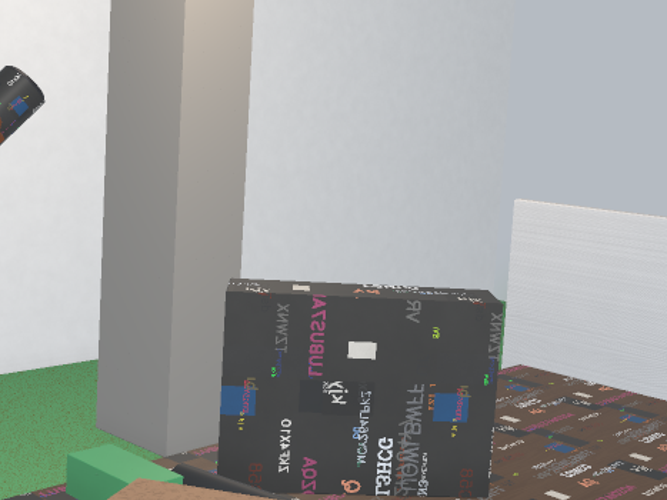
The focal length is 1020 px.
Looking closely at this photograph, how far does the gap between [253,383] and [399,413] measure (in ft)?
0.402

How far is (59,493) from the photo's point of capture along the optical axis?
83.1 centimetres

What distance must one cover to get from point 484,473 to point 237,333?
0.784ft

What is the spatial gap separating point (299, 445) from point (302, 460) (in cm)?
1.4

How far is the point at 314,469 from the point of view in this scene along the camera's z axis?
0.849 metres

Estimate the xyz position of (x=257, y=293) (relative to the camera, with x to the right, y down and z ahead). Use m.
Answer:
(-0.061, 0.035, 0.827)

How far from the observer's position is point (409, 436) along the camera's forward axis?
2.785 feet

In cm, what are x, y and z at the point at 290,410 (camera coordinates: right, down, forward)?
(-3.5, 13.1, 84.1)

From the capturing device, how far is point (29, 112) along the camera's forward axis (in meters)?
1.058

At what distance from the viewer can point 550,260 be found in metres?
2.654

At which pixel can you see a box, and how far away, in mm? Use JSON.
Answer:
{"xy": [359, 389], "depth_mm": 841}

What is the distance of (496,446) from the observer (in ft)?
3.269

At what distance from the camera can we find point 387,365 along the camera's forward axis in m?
0.840

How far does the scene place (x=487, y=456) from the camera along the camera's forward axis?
854mm
